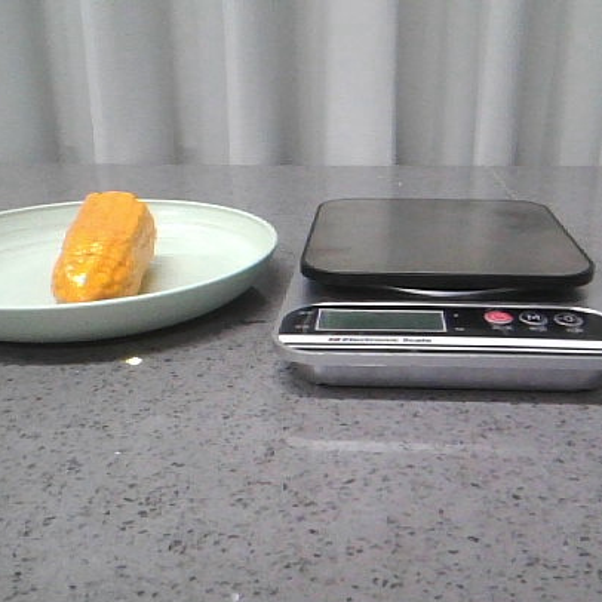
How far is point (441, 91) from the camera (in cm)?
80.8
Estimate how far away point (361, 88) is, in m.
0.736
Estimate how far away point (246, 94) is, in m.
0.738
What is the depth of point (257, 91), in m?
0.744
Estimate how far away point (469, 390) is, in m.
0.290
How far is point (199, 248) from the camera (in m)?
0.463
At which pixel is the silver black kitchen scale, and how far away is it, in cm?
(441, 294), 33.1 cm
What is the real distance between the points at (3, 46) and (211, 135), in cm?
22.2
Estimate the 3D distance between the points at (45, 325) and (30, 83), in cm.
58.3
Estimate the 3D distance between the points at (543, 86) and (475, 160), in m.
0.120
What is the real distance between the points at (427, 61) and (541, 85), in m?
0.127
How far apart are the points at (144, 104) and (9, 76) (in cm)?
14.0
